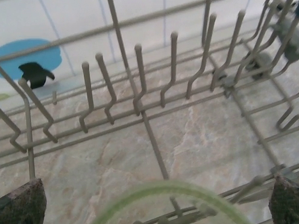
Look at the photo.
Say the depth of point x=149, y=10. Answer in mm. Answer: About 298 millimeters.
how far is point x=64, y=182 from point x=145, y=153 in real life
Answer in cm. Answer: Around 8.6 centimeters.
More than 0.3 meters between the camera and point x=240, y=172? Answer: no
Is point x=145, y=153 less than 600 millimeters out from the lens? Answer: yes
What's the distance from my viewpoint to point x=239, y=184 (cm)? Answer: Roughly 22.1 centimeters from the viewpoint.
